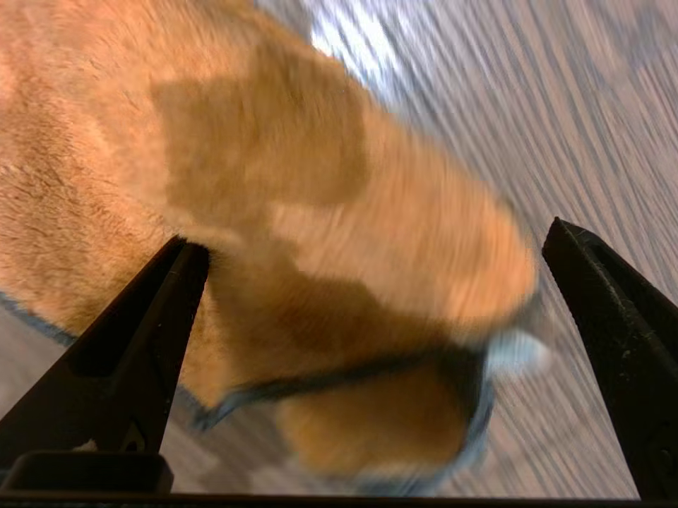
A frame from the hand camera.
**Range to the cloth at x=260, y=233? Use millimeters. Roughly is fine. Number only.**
124

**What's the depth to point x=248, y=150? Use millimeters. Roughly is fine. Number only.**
117

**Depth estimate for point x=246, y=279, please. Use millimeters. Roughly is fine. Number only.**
128

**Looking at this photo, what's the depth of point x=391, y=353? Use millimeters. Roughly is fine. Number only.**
140

